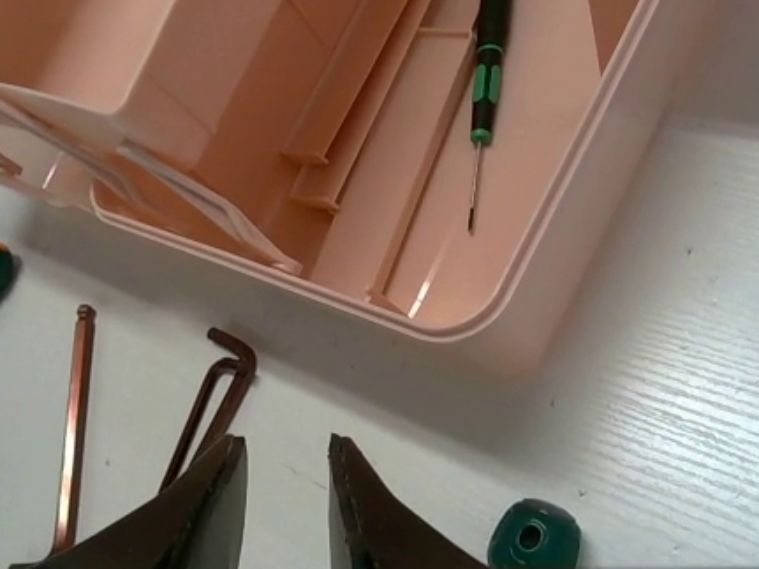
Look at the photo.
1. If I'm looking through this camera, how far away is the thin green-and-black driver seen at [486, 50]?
35.3 centimetres.
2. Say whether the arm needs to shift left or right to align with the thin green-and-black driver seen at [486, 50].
Right.
